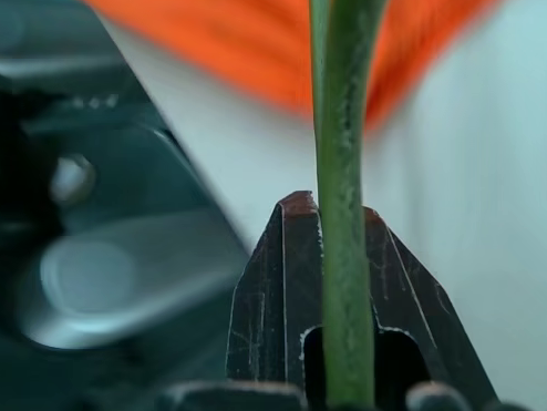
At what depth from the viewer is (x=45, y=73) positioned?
38.9 centimetres

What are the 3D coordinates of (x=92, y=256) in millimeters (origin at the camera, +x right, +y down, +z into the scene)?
(-136, 38, 335)

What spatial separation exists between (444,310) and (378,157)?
0.343 feet

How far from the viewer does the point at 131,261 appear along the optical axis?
0.348 metres

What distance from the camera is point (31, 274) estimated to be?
32.4cm

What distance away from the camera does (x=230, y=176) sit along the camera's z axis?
0.561 ft

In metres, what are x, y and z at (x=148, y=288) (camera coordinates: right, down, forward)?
(-0.096, 0.064, 0.344)

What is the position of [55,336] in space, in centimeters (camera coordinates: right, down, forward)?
(-15.2, 9.1, 31.4)

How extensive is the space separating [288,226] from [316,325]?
1.9cm

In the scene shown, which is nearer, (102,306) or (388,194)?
(388,194)

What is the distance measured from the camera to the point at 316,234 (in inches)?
2.85

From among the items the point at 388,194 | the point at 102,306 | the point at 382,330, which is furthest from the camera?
the point at 102,306

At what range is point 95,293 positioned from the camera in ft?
1.063

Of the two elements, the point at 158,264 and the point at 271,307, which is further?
the point at 158,264

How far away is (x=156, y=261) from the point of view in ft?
1.179

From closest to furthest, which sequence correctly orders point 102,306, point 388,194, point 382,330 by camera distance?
point 382,330, point 388,194, point 102,306

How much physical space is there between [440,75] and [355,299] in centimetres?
12.8

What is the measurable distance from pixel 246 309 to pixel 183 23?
5.30 inches

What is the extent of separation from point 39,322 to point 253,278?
30.3 centimetres

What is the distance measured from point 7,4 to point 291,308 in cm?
43.7

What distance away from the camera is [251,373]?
58 millimetres

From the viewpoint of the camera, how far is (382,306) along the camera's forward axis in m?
0.063
